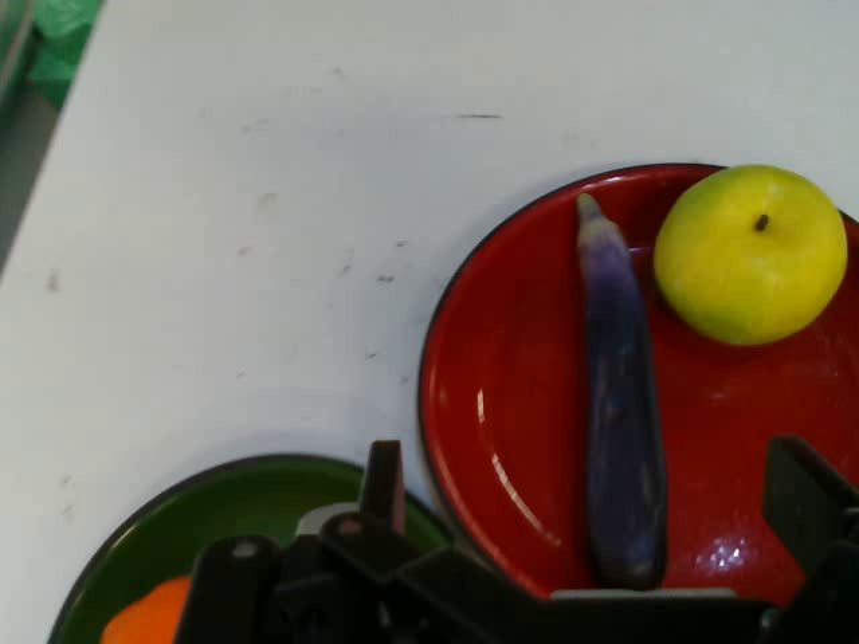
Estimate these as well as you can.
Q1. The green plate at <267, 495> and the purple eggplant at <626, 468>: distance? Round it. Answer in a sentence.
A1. Measured in 3D, the distance from the green plate at <267, 495> to the purple eggplant at <626, 468> is 18 centimetres.

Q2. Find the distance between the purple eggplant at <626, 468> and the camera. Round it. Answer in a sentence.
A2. The estimated depth of the purple eggplant at <626, 468> from the camera is 37 centimetres.

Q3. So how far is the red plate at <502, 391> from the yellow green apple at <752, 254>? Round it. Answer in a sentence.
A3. The direct distance between the red plate at <502, 391> and the yellow green apple at <752, 254> works out to 14 centimetres.

